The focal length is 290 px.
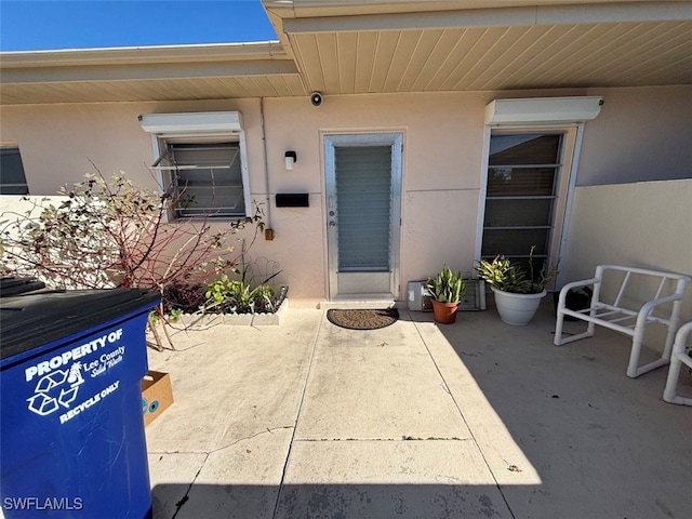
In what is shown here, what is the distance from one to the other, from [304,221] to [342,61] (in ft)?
5.65

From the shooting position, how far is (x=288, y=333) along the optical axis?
303 cm

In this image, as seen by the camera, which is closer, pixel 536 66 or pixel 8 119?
pixel 536 66

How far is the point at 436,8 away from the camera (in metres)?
1.90

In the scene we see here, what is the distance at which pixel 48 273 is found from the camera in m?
2.62

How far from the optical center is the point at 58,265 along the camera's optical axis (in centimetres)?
261

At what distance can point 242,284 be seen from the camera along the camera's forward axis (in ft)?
11.3

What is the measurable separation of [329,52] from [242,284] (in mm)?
2543

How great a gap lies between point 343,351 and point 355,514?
1.39 m

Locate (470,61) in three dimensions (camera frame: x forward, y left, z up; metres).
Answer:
(2.52, -1.10, 1.75)

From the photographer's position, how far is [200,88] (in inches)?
120

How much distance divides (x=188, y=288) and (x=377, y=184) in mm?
2643

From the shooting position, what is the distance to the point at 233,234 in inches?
142

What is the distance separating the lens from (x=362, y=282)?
3750 millimetres

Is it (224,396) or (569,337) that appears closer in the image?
(224,396)

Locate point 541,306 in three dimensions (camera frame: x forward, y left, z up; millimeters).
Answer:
(3643, -2488, -600)

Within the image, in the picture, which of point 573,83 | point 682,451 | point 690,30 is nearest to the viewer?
point 682,451

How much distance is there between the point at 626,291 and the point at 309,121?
377 cm

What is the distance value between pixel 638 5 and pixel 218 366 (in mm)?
4067

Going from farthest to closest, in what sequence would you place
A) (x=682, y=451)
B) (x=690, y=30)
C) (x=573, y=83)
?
1. (x=573, y=83)
2. (x=690, y=30)
3. (x=682, y=451)

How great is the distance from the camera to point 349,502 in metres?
1.33

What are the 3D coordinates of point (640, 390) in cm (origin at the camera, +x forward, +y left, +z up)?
(203, -210, -93)

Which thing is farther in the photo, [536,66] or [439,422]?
[536,66]
